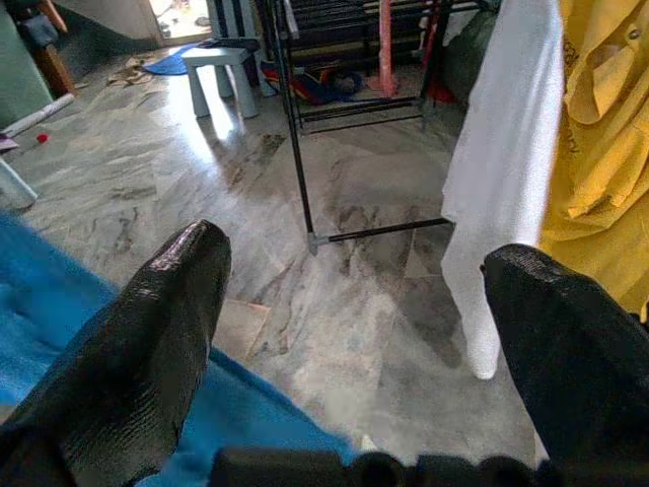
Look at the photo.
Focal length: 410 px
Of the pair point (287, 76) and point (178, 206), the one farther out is point (178, 206).
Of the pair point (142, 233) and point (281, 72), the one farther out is point (142, 233).
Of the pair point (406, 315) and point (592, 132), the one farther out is point (406, 315).
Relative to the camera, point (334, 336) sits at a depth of 37 inches.
